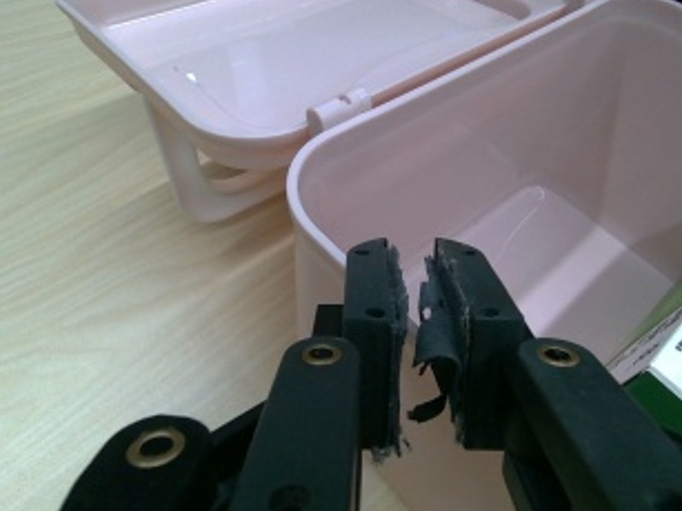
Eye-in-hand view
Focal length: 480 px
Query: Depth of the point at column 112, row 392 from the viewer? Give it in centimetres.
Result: roughly 22.0 centimetres
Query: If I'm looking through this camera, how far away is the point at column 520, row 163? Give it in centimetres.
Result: roughly 27.0 centimetres
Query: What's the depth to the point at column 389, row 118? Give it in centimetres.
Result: roughly 15.4 centimetres
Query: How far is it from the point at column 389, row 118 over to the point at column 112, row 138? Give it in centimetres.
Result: roughly 22.2 centimetres
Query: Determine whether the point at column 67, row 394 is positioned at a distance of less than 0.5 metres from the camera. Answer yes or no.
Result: yes
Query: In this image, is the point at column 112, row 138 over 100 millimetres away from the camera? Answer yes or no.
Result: yes
